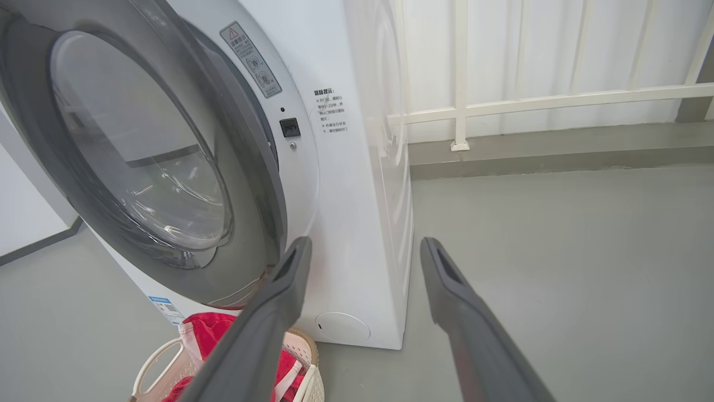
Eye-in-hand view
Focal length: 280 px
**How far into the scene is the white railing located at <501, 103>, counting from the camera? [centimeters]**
Estimated at 108.5 centimeters.

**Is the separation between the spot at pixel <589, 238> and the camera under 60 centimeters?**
nope

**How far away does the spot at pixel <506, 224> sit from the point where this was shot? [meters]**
Depth: 0.851 meters.

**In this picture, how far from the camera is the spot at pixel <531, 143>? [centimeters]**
Its depth is about 112.1 centimeters.

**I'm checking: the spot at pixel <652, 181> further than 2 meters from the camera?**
nope

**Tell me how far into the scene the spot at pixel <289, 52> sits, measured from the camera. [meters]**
Somewhere near 0.277 meters.

